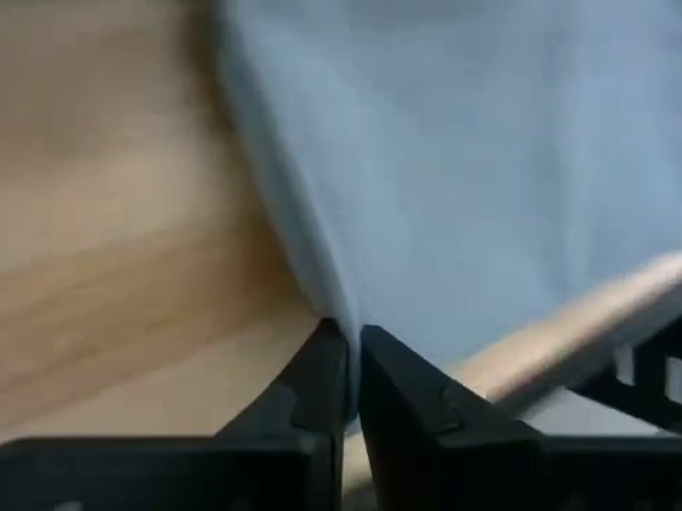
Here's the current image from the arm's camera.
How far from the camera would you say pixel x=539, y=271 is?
Approximately 20.3 cm
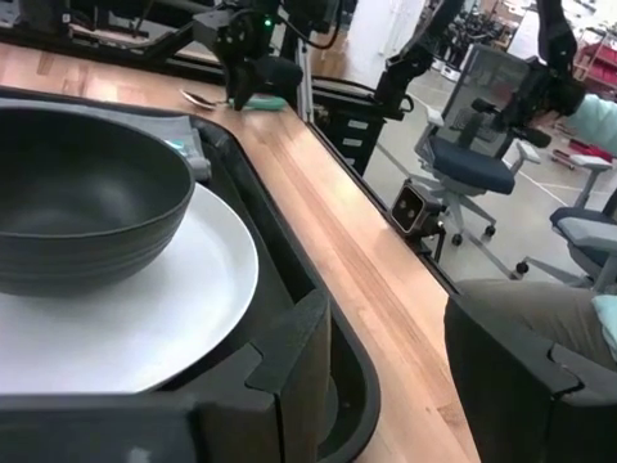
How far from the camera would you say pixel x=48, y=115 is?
Approximately 31.3 cm
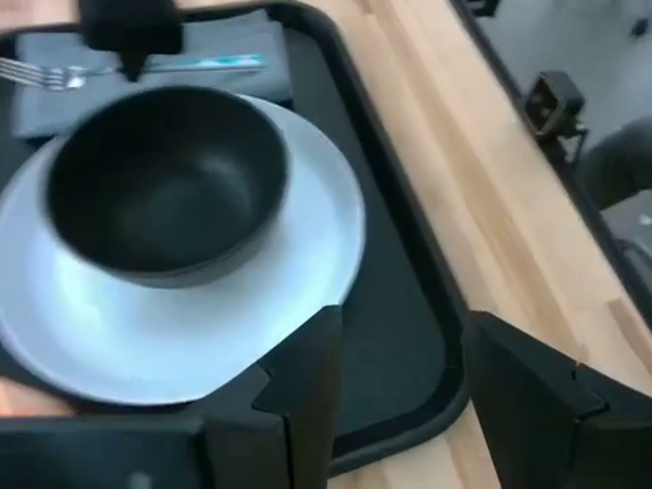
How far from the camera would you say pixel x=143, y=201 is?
Approximately 36.3 cm
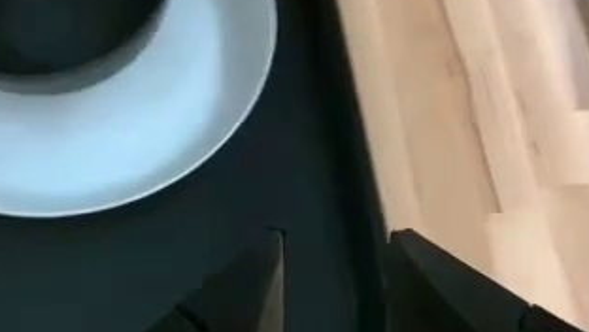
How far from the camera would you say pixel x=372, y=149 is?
Approximately 40.4 cm
